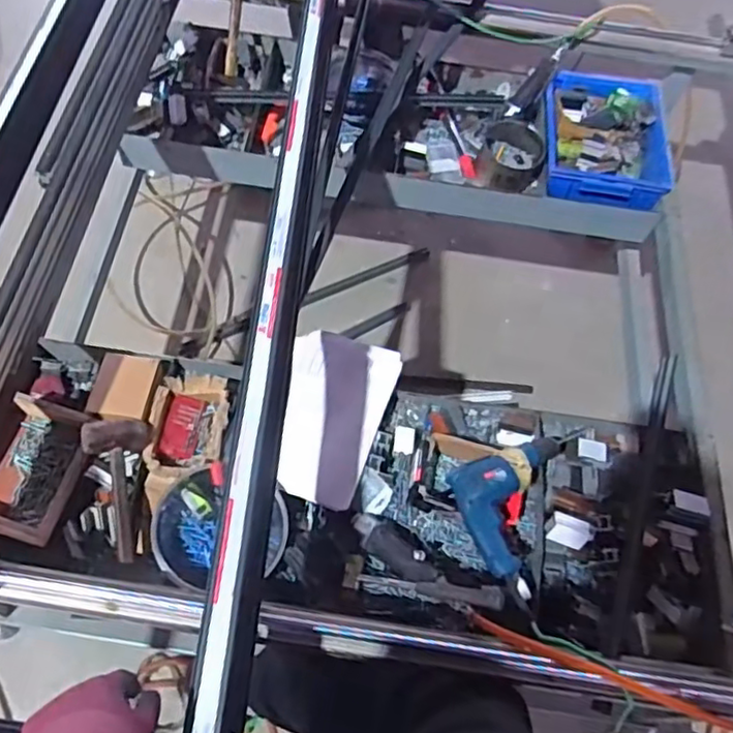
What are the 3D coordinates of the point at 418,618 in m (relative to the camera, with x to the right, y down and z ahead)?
(0.085, 0.417, 1.076)

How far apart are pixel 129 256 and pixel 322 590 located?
138.9 centimetres

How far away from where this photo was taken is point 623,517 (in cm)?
123.1

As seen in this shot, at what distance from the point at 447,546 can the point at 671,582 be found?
15.84 inches

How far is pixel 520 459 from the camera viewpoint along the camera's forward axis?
1.084 metres

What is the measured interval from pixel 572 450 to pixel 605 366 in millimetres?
1101

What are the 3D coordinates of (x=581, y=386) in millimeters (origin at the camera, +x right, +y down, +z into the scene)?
(757, 71, 2352)

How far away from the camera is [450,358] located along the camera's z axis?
2.101m

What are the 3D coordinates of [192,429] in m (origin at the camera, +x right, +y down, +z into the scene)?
(-0.323, 0.117, 1.189)

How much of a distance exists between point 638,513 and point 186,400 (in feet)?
2.779

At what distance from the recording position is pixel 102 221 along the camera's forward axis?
151.8 cm

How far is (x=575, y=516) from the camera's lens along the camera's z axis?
1.222 metres

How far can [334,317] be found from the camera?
2.021m

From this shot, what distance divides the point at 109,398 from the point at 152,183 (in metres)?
1.312

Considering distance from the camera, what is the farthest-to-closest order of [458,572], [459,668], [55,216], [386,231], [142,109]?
[386,231], [142,109], [458,572], [55,216], [459,668]

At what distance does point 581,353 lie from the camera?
2.305 m

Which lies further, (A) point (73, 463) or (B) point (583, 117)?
(B) point (583, 117)

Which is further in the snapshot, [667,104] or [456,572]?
[667,104]

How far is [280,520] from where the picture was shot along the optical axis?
106.4cm

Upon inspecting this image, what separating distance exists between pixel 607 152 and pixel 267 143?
84.4cm

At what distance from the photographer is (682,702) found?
0.918 metres

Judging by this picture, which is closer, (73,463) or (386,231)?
(73,463)

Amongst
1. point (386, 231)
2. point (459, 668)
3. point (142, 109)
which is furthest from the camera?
point (386, 231)
